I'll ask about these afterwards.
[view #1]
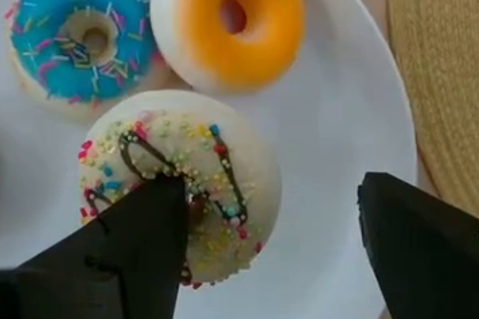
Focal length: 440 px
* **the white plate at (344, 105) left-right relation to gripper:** Right
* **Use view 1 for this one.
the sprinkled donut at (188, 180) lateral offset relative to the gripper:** 2 cm to the left
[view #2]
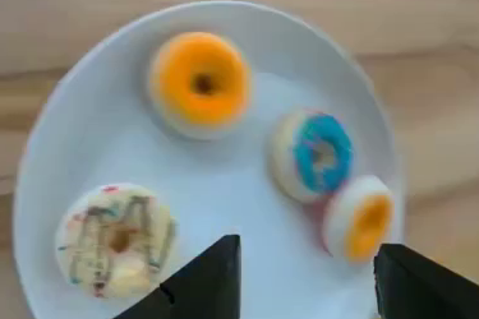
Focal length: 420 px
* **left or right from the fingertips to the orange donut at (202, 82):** Left
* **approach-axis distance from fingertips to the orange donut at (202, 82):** 9 cm
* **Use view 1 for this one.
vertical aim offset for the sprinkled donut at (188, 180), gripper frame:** 1 cm up
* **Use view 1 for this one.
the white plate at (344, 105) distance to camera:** 16 cm
